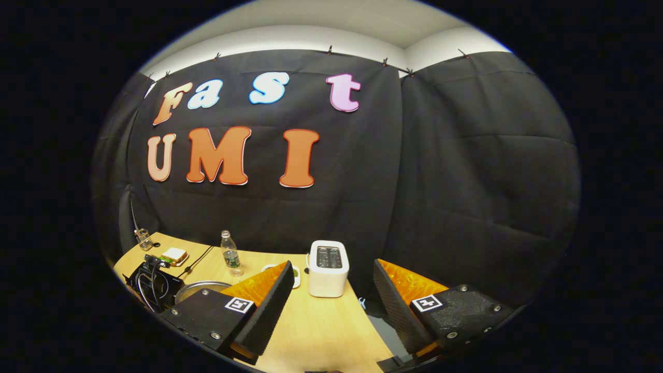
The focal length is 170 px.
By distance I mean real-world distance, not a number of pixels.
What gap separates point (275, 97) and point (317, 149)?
36.5 centimetres

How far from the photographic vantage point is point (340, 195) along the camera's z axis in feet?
2.696

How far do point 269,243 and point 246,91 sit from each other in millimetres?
890

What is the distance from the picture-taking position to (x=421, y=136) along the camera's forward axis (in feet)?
2.375

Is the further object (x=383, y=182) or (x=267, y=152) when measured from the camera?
(x=383, y=182)

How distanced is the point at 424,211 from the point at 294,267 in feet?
2.097

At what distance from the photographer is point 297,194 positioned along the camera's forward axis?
30.73 inches

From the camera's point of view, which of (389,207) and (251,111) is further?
(389,207)

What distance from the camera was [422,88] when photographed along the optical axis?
26.54 inches

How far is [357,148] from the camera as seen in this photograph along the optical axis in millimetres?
789

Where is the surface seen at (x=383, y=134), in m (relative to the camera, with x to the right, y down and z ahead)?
(0.263, -0.322, 0.785)

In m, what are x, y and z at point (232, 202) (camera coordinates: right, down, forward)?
(-0.485, 0.067, 0.699)

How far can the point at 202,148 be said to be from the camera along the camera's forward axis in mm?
576

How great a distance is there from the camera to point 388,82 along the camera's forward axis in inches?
30.06

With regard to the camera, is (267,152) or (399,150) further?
(399,150)

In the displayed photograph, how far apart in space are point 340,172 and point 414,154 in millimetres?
404

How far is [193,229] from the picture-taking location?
649 millimetres

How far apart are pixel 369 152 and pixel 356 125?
0.167m

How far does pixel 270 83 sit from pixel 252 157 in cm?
43.5

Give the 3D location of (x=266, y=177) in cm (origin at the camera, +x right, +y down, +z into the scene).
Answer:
(-30.4, -6.6, 72.2)

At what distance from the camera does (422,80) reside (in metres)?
0.660
